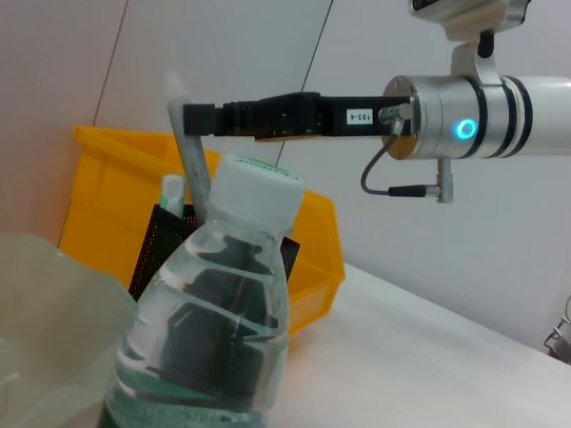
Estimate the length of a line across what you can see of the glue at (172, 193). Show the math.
Physical size ≈ 2.4 cm
Opposite edges: (171, 212), (174, 174)
Size in pixels = sqrt((174 - 171)^2 + (212 - 174)^2) = 38 px
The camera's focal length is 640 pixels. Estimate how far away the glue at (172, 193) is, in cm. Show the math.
Distance = focal length * physical size / size in pixels = 640 * 2.4 / 38 = 40.4 cm
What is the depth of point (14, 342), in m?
0.399
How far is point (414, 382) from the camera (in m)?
0.551
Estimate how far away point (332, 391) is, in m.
0.484
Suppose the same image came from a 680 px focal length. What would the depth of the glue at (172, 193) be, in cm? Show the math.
Distance = focal length * physical size / size in pixels = 680 * 2.4 / 38 = 42.9 cm
